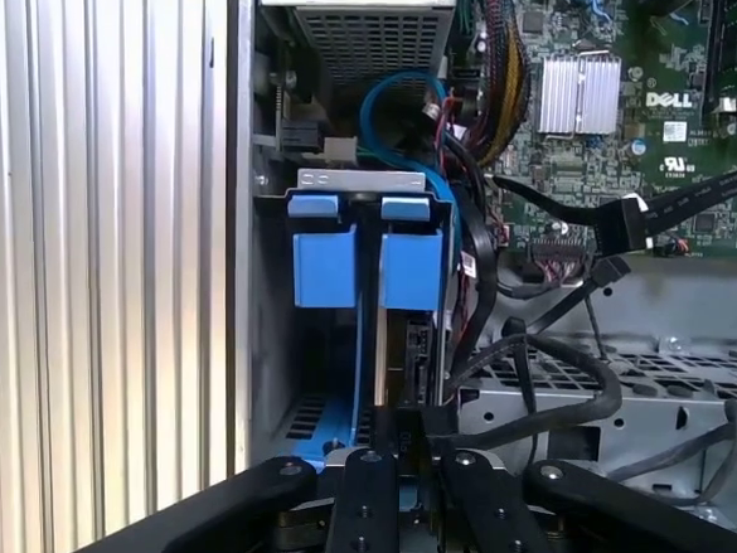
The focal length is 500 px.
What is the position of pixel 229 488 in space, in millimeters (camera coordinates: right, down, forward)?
(-28, 43, 100)

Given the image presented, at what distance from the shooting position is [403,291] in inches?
6.87

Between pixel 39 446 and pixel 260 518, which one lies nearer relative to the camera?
pixel 260 518

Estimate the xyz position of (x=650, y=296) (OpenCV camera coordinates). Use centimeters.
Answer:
(17.9, 1.3, 31.5)

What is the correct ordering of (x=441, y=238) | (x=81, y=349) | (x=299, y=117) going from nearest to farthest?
1. (x=441, y=238)
2. (x=299, y=117)
3. (x=81, y=349)

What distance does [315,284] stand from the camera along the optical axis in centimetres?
17.6

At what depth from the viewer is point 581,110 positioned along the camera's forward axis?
286 mm

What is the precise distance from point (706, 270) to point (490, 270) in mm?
192

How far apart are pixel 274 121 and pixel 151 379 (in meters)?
0.24

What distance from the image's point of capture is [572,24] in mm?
287

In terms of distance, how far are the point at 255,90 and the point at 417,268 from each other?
82 mm

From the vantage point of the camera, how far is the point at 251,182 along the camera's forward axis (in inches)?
6.48

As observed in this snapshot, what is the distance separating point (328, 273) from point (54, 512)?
0.34m

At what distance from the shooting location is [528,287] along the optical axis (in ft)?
0.98

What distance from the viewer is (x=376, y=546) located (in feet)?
0.26

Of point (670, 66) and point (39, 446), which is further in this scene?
point (39, 446)

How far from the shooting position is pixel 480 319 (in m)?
0.22

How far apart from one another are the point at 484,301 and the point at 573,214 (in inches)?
1.98

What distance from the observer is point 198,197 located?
337 mm

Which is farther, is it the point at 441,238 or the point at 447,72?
the point at 447,72

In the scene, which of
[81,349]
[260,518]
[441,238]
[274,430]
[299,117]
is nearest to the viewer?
[260,518]

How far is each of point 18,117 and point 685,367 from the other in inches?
17.97

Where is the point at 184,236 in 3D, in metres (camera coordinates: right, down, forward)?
(-0.126, -0.028, 0.340)
